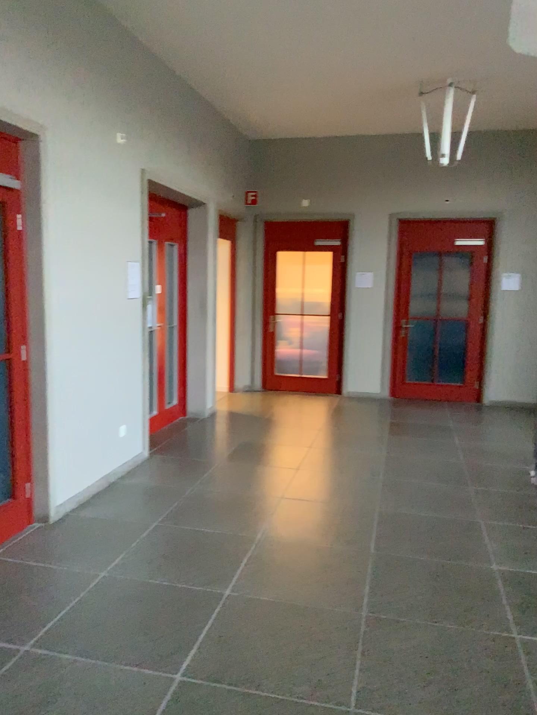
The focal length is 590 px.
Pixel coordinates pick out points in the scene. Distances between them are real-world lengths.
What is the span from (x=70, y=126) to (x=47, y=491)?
238 centimetres

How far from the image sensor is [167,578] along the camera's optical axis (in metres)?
3.13

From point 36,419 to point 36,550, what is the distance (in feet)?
2.59

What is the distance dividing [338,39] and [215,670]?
14.4 feet

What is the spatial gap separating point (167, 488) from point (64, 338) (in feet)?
4.48

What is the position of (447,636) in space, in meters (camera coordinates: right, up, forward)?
(0.82, -1.30, 2.69)

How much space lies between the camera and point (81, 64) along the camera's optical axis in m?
4.00

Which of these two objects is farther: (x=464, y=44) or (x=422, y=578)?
(x=464, y=44)

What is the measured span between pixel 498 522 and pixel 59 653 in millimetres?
2837

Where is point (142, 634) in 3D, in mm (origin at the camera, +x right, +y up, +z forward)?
(-553, -1262, 2633)

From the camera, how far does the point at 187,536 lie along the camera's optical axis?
3645 mm

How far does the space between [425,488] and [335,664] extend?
90.5 inches

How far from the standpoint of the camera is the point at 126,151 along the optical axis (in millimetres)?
4691

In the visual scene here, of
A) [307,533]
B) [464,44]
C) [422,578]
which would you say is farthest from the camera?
[464,44]

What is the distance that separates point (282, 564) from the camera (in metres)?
3.32

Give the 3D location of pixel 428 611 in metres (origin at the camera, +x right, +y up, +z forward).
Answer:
(0.78, -1.28, 2.89)

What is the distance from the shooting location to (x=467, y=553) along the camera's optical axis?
3.54 metres

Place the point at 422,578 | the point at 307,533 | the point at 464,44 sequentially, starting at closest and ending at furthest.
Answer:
the point at 422,578 < the point at 307,533 < the point at 464,44

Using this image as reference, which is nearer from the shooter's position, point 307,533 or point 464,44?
point 307,533

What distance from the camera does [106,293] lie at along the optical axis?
4559 millimetres

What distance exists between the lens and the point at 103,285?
4.50 metres

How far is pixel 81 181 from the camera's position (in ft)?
13.4
